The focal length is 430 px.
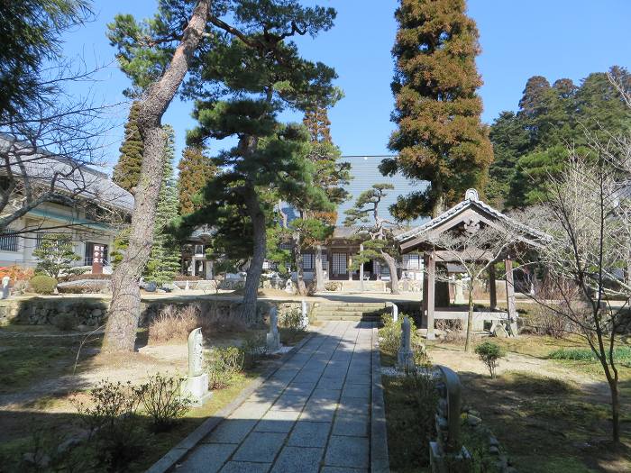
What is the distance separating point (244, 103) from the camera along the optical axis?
12797mm

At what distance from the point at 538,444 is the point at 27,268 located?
2476 centimetres

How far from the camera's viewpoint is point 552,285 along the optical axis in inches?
589

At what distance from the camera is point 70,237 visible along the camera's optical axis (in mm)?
4570

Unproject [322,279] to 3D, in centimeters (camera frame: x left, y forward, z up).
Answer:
(-45, 2877, -288)

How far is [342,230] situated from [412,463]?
31131 millimetres

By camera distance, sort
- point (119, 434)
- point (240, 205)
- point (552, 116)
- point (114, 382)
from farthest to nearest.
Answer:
point (552, 116) > point (240, 205) > point (114, 382) > point (119, 434)

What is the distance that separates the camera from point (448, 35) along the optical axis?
617 inches

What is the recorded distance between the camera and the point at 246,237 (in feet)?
49.8

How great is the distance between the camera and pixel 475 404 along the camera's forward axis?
6023 mm

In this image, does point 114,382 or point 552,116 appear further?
point 552,116

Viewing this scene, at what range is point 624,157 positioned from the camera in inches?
297

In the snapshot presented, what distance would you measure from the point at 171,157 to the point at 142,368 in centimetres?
2993

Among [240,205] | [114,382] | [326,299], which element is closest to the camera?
[114,382]

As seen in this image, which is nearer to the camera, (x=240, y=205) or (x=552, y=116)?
(x=240, y=205)

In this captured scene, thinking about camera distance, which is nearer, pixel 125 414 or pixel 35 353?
pixel 125 414

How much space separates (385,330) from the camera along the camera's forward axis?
1096 cm

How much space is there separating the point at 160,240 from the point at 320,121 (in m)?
13.2

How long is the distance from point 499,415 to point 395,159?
1238 centimetres

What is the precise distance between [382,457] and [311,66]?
11151mm

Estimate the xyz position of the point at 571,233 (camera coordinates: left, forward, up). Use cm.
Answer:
(-227, 383, 2)

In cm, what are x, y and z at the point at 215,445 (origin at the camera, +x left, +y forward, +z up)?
(97, 421, -204)

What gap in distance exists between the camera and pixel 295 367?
8.05 m
